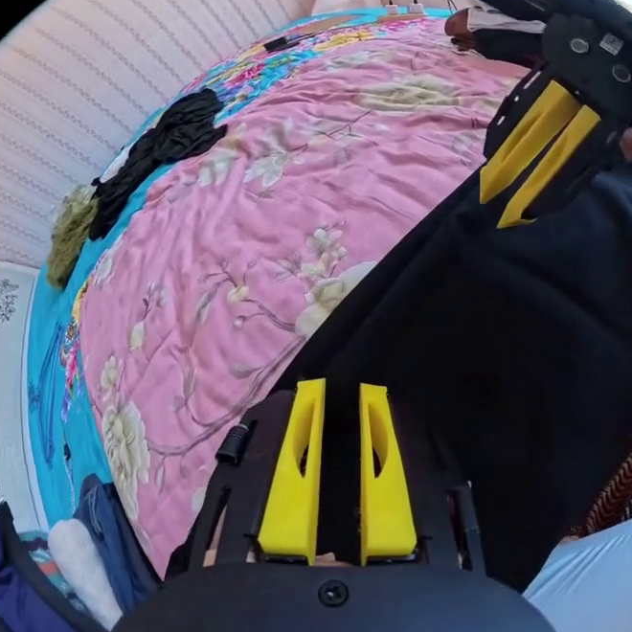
Does point (167,237) fall at a range of less than 30 cm from the camera? Answer yes or no.
no

Need the farther of point (190,519) and point (345,178) from the camera.
point (345,178)

please estimate depth for point (191,304)
Measure in cm.
37.8 cm

Is point (284,202) nearer to the point the photo was taken from than point (367,215)? Answer yes or no.
no

Roughly how far is point (345,178) from point (367,215) in the actual scene, in cm?
9.0 cm

Tell me how far into the scene point (252,191) sits, measured from the camera. Measure in cm.
43.8 cm

